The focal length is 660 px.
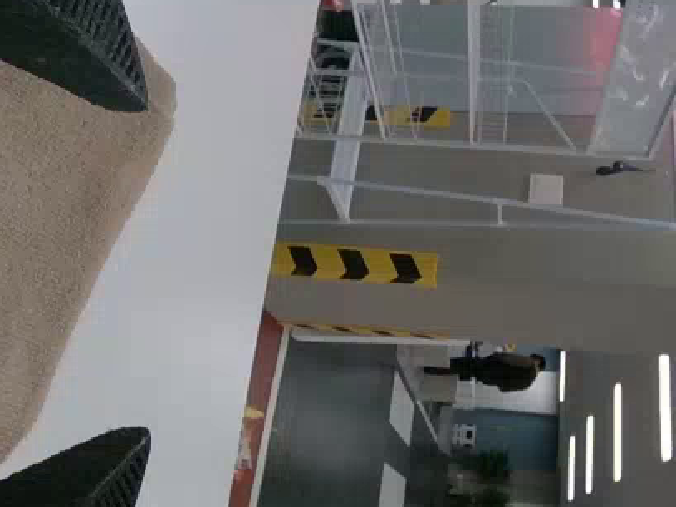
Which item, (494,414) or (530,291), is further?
(494,414)

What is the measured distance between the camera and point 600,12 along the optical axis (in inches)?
102.70

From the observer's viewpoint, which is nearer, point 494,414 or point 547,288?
point 547,288

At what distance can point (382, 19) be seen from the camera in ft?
7.047

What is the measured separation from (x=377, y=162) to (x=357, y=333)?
3.340ft

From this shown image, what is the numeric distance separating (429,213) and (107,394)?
2.035m

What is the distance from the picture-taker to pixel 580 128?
239.4 cm

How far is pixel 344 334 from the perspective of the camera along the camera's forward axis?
325.0 centimetres

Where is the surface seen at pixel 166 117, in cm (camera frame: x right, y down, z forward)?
(-7.9, -6.4, 31.7)

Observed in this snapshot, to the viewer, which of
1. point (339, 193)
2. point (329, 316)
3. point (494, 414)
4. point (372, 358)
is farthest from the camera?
point (494, 414)

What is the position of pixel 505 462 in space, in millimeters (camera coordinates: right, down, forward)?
(2716, 3404, 10311)

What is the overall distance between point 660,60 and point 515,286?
96.7 cm

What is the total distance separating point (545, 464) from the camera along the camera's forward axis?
10202mm

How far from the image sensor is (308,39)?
721 mm

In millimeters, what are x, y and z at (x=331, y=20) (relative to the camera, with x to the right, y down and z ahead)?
(-22, -933, 2651)

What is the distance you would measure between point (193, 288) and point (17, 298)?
0.789 ft

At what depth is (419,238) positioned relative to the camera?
7.670ft

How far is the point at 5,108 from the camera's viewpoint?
24.6 cm

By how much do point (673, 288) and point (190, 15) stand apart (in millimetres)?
2037

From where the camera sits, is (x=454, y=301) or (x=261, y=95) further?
(x=454, y=301)

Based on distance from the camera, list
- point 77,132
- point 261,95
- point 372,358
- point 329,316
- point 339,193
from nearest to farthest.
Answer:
point 77,132 → point 261,95 → point 339,193 → point 329,316 → point 372,358

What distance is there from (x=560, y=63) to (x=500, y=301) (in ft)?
3.262

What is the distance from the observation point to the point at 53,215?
0.272 m
